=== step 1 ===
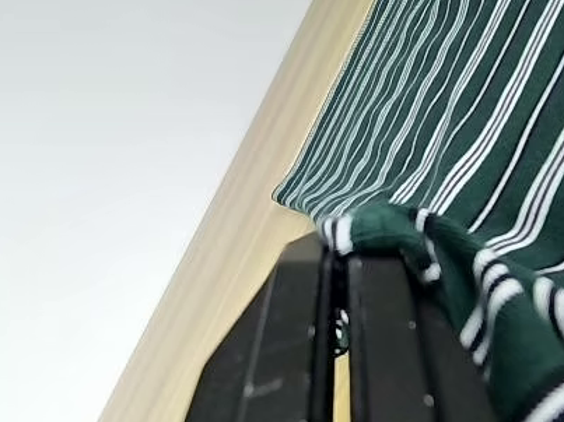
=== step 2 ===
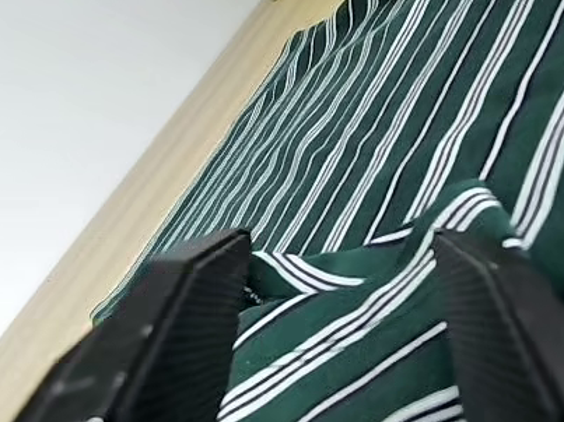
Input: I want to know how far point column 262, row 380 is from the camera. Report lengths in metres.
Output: 0.145 meters
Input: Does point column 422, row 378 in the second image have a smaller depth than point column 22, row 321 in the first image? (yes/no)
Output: yes
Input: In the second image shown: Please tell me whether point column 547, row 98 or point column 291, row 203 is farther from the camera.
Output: point column 291, row 203
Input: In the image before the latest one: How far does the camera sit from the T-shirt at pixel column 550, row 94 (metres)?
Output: 0.157 meters
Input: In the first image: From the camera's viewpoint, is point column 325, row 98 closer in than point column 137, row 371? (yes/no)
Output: yes
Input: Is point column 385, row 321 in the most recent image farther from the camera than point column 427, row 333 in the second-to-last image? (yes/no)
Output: yes
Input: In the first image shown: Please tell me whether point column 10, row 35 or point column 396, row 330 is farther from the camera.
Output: point column 10, row 35
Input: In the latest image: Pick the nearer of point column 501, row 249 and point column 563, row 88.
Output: point column 501, row 249
